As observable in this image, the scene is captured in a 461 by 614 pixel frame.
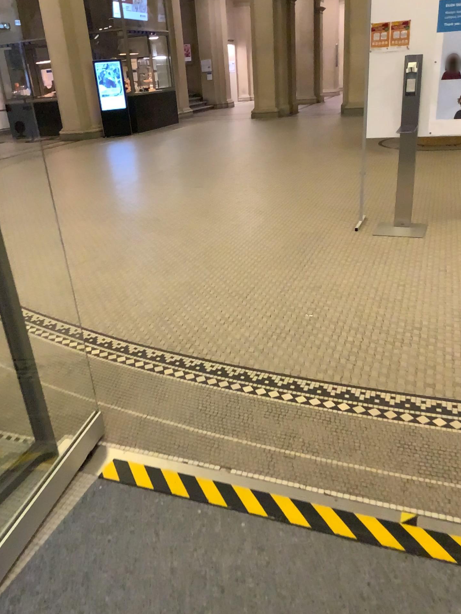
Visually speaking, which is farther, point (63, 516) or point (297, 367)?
point (297, 367)

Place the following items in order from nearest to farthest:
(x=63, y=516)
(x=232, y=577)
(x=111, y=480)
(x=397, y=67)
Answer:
(x=232, y=577) < (x=63, y=516) < (x=111, y=480) < (x=397, y=67)

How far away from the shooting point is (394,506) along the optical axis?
1.68m

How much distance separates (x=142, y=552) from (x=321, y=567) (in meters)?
0.54

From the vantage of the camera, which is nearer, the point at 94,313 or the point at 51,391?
the point at 51,391

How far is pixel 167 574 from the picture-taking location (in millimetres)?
1514

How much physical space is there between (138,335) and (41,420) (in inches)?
37.0

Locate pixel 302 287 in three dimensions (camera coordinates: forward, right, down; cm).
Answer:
(337, 47, -13)

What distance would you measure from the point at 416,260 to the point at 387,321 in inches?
40.3

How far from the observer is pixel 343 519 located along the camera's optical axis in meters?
1.65

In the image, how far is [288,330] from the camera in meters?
2.84

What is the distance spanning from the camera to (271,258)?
393 centimetres

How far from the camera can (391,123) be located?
414cm

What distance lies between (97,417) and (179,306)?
1.24 meters

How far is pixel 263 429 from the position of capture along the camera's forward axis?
208cm

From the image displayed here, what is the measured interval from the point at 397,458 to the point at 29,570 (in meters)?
1.28

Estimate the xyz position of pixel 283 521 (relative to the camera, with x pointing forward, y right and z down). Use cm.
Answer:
(168, 17, 70)

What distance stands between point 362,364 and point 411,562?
1101 millimetres

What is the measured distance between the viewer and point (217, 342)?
277cm

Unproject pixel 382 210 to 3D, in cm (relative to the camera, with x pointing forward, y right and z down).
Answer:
(482, 143, -91)

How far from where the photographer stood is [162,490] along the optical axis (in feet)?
5.98

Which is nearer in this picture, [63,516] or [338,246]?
[63,516]

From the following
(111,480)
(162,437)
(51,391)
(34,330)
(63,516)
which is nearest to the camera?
(63,516)
